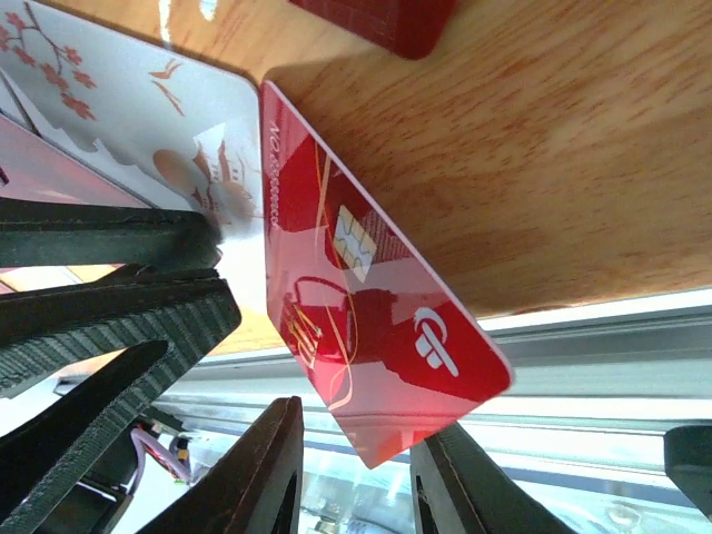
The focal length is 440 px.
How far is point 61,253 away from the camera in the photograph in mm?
88

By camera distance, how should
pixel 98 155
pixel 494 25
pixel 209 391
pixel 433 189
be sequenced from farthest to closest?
pixel 209 391, pixel 98 155, pixel 433 189, pixel 494 25

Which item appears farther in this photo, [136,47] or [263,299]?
[263,299]

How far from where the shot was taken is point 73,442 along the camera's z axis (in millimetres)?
86

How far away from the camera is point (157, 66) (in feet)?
0.225

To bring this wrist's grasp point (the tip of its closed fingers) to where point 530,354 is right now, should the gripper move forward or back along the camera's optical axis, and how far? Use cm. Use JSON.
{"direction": "forward", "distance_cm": 2.6}

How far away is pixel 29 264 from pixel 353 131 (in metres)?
0.071

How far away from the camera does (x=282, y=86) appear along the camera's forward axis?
0.064 metres

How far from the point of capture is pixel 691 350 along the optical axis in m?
0.095

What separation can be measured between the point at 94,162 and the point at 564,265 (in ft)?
0.329

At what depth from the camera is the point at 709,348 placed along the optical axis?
0.304 feet

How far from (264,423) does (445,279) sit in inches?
1.76

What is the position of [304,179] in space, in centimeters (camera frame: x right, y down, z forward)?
(-0.8, -1.4, 7.4)

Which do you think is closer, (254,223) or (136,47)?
(136,47)

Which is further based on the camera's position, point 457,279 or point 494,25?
point 457,279

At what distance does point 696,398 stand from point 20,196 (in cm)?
18.1

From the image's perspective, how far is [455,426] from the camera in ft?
0.248

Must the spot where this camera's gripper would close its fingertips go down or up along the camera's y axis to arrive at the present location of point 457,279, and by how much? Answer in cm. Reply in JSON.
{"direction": "up", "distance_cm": 3.1}

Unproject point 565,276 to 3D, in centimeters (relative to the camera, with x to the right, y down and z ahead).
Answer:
(3.7, 0.2, 7.7)

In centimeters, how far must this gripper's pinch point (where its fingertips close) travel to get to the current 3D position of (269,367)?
13.1

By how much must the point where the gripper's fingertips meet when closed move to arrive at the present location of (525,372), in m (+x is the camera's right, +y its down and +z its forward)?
(0.047, -0.004, 0.025)

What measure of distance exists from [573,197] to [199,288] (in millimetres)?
67

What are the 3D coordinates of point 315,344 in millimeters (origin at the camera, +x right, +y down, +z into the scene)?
(-9, 19, 102)

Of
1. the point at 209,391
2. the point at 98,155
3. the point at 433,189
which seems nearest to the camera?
the point at 433,189

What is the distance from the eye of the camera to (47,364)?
0.071 m

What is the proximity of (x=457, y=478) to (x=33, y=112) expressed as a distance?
106 millimetres

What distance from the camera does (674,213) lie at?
5.9cm
